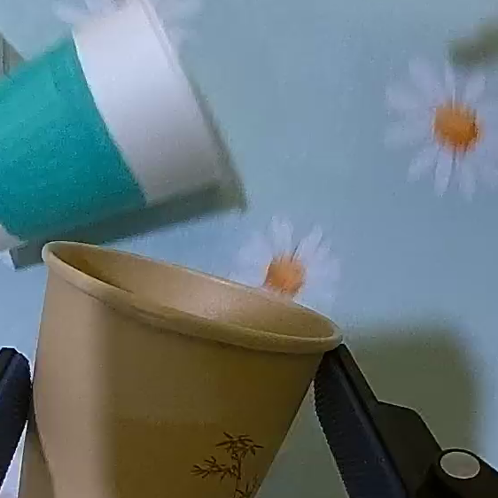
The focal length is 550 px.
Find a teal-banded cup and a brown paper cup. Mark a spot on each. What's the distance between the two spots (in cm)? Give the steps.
Teal-banded cup: at (97, 128), depth ≈ 15.9 cm
Brown paper cup: at (171, 377), depth ≈ 8.9 cm
Gap in the image plane ≈ 5.8 cm
Depth gap = 15.9 - 8.9 = 7.0 cm
Total distance = √(gap in the image plane² + depth gap²) = √(5.8² + 7.0²) = 9.1 cm
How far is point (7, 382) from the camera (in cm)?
10.1
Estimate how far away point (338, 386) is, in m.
0.102
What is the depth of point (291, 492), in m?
0.179
